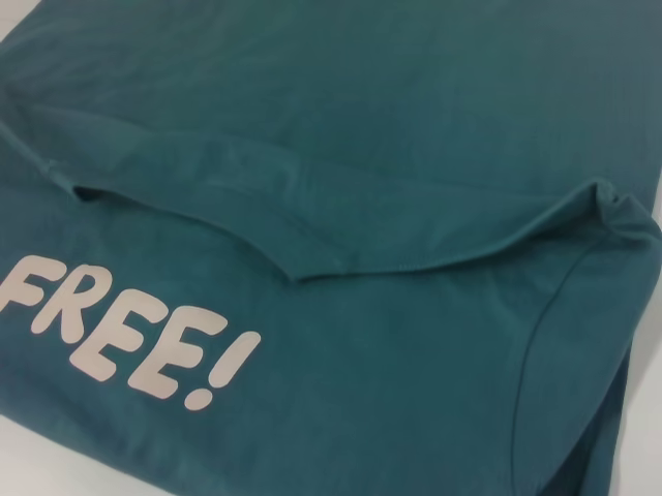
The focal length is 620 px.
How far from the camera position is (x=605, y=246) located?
0.312 metres

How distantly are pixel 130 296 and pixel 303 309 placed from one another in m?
0.102

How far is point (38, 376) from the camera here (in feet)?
1.098

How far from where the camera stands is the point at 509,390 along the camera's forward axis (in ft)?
0.926

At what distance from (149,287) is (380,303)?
0.133 m

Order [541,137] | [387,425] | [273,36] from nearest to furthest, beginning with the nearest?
1. [387,425]
2. [541,137]
3. [273,36]

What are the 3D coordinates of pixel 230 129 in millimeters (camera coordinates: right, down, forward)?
(-73, -82, 427)

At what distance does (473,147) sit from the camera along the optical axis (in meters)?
0.379

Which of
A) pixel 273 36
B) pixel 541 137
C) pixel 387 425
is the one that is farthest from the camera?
pixel 273 36

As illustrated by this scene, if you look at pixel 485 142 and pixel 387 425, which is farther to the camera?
pixel 485 142

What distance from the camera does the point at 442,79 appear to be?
0.420 m

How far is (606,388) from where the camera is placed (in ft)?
0.896

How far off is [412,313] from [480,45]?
21.7cm

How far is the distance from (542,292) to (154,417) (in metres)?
0.198

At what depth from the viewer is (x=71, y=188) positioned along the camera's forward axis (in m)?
0.409

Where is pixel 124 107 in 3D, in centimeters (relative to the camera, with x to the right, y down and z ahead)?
(-15.7, -10.4, 46.4)

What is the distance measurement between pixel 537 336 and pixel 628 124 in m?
0.155

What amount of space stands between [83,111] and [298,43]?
16.9 centimetres

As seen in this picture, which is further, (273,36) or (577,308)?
(273,36)

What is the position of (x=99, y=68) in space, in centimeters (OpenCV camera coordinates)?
(-18.9, -14.4, 50.2)

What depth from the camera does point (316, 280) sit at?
1.113 ft

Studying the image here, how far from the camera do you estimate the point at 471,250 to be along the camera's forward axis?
13.02 inches
